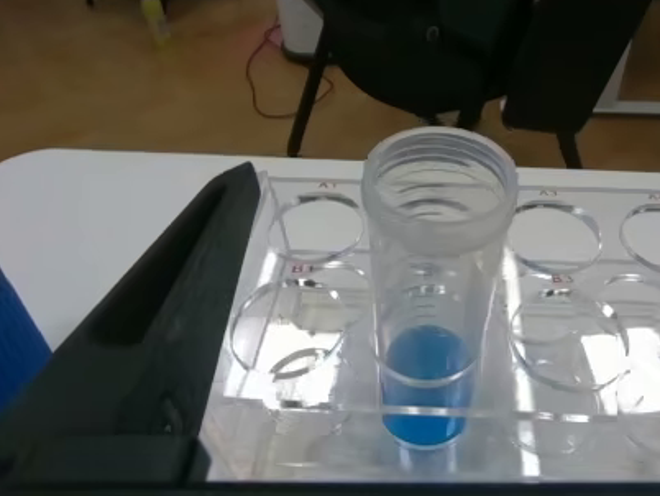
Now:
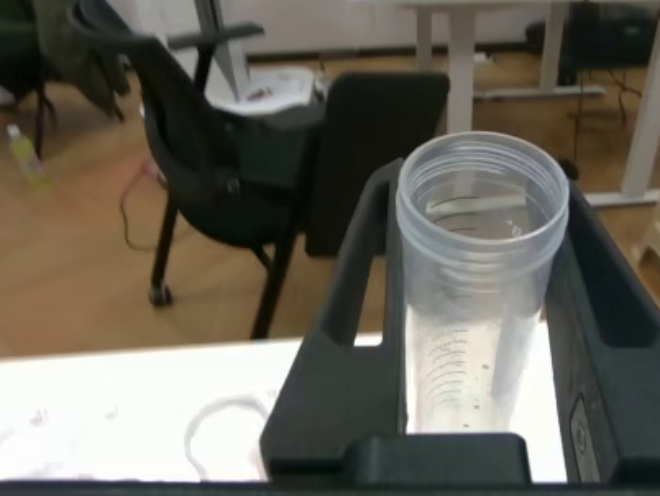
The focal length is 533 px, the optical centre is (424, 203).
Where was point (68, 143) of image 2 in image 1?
[187, 9]
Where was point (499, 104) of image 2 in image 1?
hidden
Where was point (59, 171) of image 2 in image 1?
[182, 36]
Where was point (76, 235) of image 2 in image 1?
[206, 99]
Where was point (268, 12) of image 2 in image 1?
out of view
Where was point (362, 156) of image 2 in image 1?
[580, 14]
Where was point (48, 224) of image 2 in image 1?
[178, 85]
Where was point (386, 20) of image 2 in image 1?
out of view
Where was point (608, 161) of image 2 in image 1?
out of view
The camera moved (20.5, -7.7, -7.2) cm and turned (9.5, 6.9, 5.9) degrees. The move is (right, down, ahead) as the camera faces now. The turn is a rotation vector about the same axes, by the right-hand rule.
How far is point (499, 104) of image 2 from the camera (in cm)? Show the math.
In image 1: hidden, so can't triangulate
Depth ≈ 247.4 cm
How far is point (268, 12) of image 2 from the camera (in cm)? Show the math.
In image 1: out of view, so can't triangulate
Depth ≈ 291.3 cm
